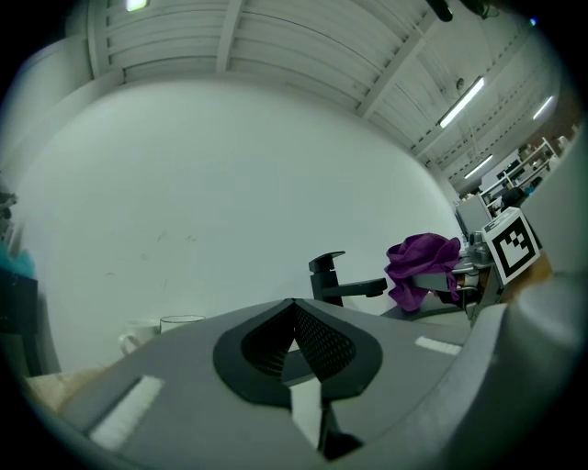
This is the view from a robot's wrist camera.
From where the picture was taken, the point at (185, 295) is about 21 cm away.
Measured from the camera, the point at (391, 131) is 204 cm away.
The distance separating the point at (355, 122) and the point at (391, 131) is roughly 161 cm.
From the look of it, the point at (344, 201) is 50 cm from the camera.
Measured from the camera, the farther of the point at (223, 227) and the point at (355, 122) is the point at (355, 122).
The z-distance from the camera to the point at (239, 323) is 7 cm.
